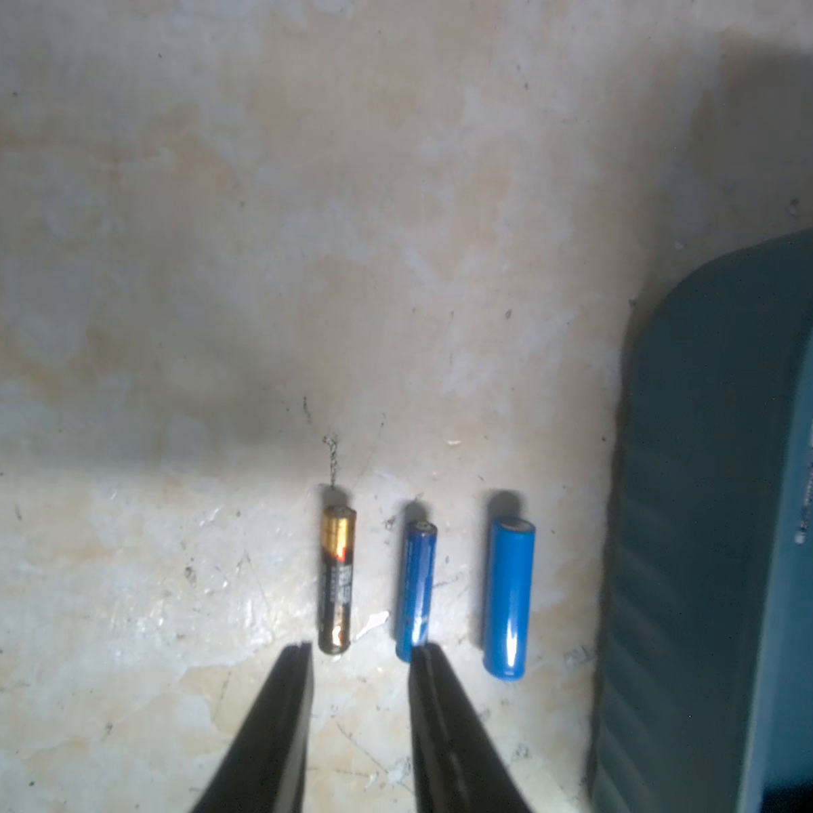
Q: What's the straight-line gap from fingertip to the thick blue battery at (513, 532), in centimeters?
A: 6.7cm
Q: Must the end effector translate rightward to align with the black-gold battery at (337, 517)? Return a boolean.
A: false
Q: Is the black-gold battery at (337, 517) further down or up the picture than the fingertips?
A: up
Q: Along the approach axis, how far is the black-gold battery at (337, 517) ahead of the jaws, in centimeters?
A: 4.7cm
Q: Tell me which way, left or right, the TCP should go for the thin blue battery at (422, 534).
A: right
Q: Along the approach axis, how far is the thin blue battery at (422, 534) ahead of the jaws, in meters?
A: 0.047m
